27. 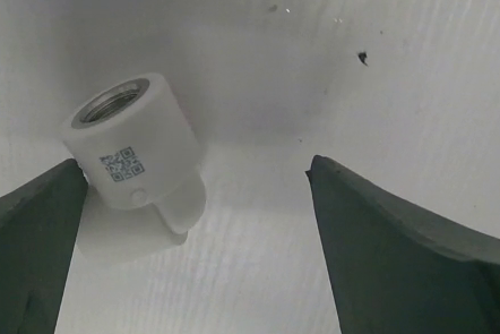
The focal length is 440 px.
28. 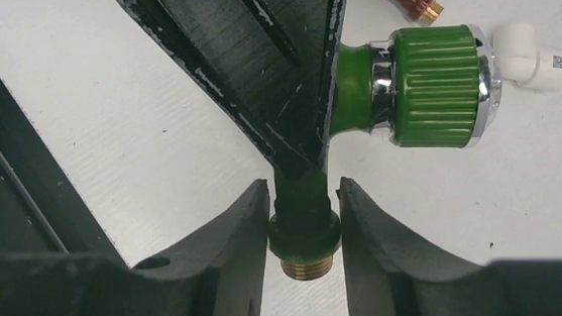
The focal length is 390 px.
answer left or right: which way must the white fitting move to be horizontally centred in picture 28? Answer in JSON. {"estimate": "left"}
